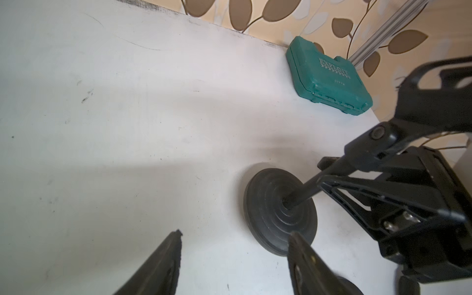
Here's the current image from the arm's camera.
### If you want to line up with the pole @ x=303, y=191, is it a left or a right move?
right

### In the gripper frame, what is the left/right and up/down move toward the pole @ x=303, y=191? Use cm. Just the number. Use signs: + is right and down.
8.3, 4.6

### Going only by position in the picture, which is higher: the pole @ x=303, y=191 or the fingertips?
the pole @ x=303, y=191

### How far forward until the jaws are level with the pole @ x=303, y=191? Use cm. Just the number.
9.2

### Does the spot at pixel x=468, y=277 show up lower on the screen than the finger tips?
yes

